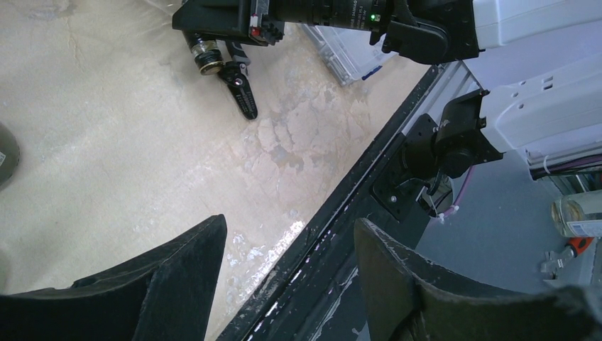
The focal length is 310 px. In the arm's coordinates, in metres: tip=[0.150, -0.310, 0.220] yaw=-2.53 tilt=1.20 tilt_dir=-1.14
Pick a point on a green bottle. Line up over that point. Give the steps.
Green bottle: pixel (9, 147)
Where the gripper would land: (212, 250)
Gap right in the image ≈ -0.176 m
Gap up in the image ≈ 0.072 m
Image right, in the arm's axes = (cos(yaw), sin(yaw)) = (cos(-2.53), sin(-2.53)) = (-0.819, -0.574)
Image up, in the arm's axes = (-sin(yaw), cos(yaw)) = (0.574, -0.819)
Move = gap right × image right + gap up × image up = -0.176 × (-0.819, -0.574) + 0.072 × (0.574, -0.819) = (0.185, 0.042) m
Target = tip + move = (0.150, -0.310) + (0.185, 0.042) = (0.335, -0.268) m
Length of the move = √(0.185² + 0.042²) = 0.190 m
Lined up to begin with (within 0.02 m)? 0.190 ≥ 0.02, so no
